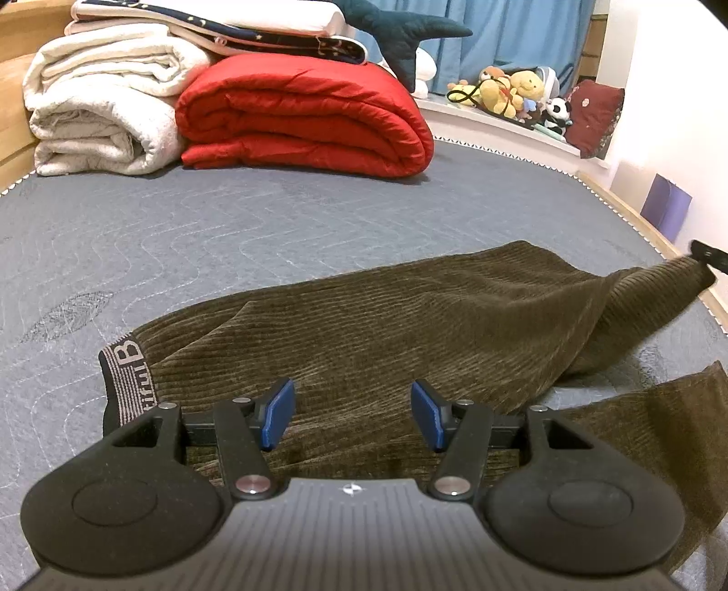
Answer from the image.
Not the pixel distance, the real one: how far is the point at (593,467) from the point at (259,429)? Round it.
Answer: approximately 9 centimeters
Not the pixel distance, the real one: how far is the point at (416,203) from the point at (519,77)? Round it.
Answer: approximately 107 centimeters
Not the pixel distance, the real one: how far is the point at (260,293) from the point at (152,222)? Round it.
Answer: approximately 29 centimeters
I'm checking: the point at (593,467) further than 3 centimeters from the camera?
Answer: yes
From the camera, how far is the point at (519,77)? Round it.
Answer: approximately 108 centimeters
